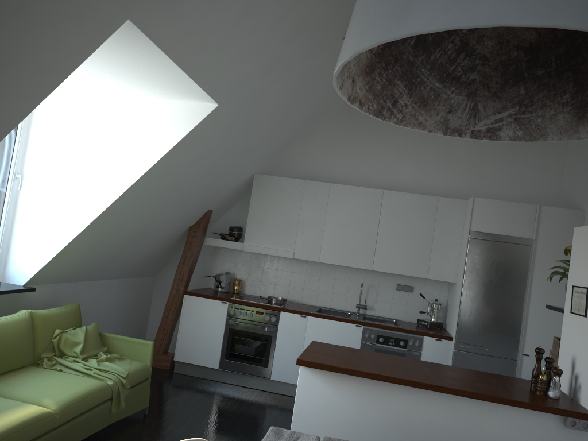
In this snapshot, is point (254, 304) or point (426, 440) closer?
point (426, 440)

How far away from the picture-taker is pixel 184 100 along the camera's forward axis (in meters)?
3.97

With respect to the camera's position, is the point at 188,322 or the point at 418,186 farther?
the point at 418,186

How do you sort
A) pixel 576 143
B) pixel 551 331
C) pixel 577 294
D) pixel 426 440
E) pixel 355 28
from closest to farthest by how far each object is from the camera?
pixel 355 28 → pixel 426 440 → pixel 577 294 → pixel 551 331 → pixel 576 143

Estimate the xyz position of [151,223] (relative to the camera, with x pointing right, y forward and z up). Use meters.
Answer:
(-1.38, 4.96, -0.03)

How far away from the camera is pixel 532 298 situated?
506 cm

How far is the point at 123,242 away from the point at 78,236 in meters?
0.78

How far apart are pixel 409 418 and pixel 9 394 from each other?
7.95 feet

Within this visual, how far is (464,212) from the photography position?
5.51 metres

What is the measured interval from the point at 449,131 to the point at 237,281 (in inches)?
197

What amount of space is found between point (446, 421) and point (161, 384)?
10.5 feet

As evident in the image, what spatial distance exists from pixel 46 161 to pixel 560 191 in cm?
531

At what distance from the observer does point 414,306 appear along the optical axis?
597 centimetres

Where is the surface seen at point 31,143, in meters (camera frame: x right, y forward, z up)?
(-2.16, 4.20, 0.64)

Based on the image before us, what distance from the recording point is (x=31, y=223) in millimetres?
4140

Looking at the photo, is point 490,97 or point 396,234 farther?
point 396,234

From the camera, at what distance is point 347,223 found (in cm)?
571

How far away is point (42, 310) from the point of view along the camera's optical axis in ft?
13.0

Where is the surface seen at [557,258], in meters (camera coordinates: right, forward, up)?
(2.62, 5.05, -0.37)

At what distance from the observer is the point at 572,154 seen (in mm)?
5631

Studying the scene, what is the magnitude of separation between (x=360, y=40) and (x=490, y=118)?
62cm

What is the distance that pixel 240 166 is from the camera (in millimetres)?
5433

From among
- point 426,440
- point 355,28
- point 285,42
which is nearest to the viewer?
point 355,28
